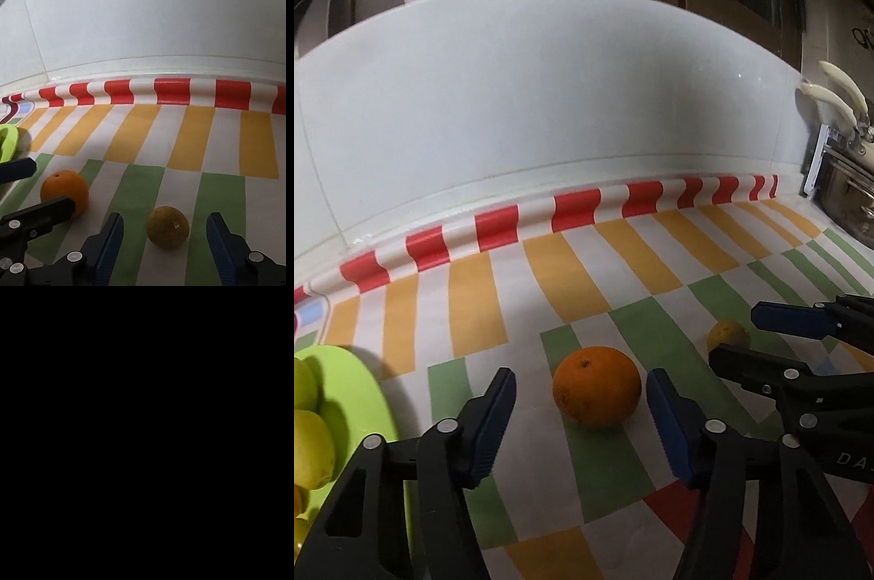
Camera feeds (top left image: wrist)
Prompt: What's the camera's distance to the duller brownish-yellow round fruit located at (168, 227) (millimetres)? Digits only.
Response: 122

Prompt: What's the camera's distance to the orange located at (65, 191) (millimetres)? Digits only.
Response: 141

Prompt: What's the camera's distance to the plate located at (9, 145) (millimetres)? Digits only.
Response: 222

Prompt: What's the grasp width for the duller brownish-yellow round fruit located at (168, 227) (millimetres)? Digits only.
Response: 29

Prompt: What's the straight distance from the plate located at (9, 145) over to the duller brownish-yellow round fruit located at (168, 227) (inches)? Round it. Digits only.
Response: 10

